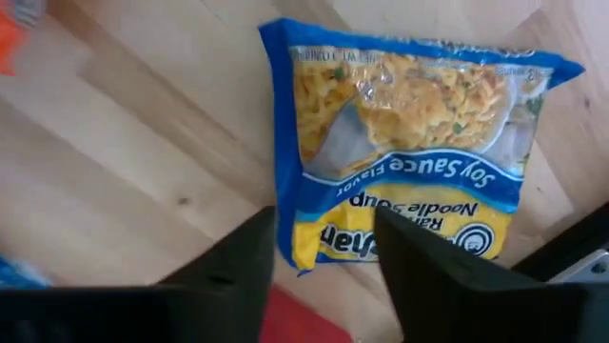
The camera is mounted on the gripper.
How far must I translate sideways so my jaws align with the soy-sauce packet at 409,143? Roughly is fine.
right by 3 cm
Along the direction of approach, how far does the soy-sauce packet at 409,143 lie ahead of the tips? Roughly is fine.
~3 cm
